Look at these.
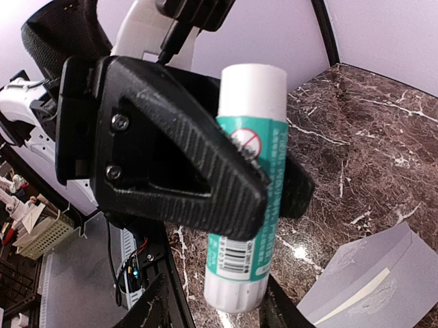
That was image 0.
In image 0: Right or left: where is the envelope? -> right
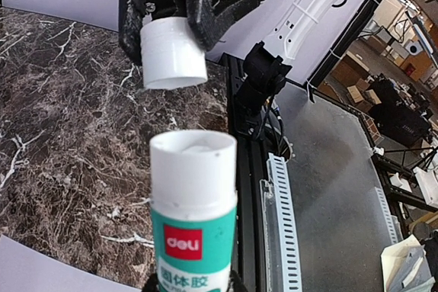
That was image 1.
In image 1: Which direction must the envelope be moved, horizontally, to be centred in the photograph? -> right
